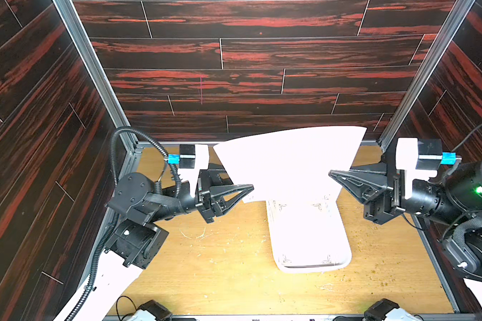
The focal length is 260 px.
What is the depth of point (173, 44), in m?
0.891
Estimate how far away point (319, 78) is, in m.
0.984
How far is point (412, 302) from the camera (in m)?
0.811
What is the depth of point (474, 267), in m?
0.354
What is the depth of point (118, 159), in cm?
116.5
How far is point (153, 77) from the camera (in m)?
0.984
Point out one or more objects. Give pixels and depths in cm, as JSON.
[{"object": "white plastic storage tray", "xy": [309, 235], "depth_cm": 86.6}]
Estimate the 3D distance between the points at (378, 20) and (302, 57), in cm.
25.0
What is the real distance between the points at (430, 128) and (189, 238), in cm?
94.5
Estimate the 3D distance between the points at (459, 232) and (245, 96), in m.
0.832
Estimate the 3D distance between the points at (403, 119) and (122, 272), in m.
1.170
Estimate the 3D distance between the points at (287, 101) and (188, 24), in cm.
47.0
